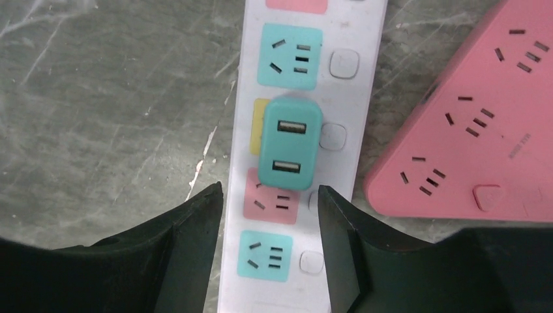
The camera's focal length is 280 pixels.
the plug at column 293, row 119 width (inches) ... 1.0
the socket at column 291, row 42 width across (inches) ... 1.3
the plug at column 293, row 119 maximum length (inches) ... 1.6
sensor-to-socket at column 291, row 42 distance (inches) ... 6.2
d(the socket at column 291, row 42, the plug at column 293, row 119) (inches) ... 2.3
